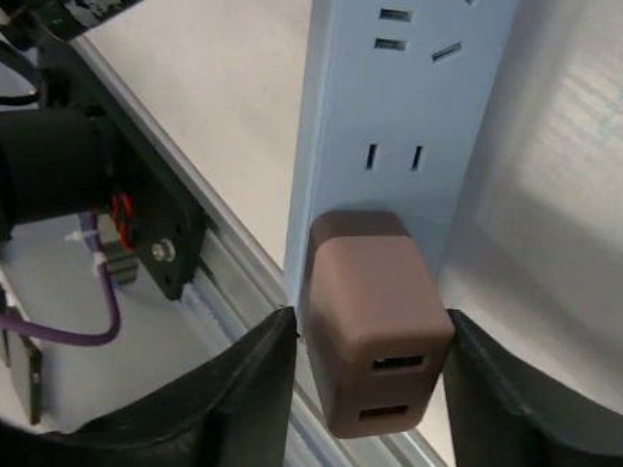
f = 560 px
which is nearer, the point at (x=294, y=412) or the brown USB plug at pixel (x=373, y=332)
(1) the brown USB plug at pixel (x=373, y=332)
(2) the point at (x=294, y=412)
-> (1)
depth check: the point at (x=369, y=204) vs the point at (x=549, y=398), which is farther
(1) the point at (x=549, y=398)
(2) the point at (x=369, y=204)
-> (2)
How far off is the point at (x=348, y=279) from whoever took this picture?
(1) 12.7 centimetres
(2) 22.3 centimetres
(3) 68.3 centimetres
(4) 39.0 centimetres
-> (1)
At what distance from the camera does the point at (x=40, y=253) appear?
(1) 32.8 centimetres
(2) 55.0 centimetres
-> (2)
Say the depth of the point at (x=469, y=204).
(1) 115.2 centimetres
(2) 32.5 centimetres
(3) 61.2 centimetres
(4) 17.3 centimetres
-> (4)
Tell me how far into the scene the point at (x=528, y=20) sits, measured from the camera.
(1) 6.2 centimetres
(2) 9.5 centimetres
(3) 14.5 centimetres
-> (3)
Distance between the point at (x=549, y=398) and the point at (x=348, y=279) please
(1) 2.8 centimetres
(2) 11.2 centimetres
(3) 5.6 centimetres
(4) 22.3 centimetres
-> (3)
